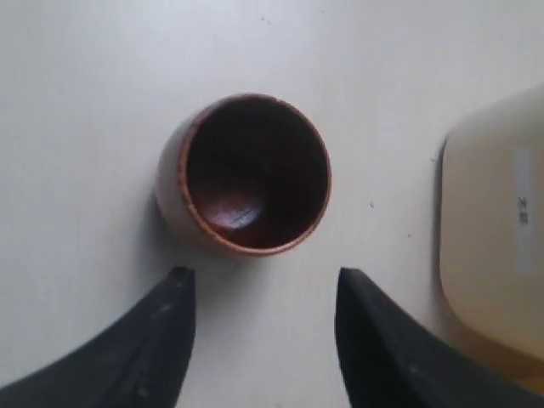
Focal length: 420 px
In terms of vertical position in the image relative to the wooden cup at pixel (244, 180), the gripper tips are further down.
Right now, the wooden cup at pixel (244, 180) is 0.122 meters from the gripper tips.
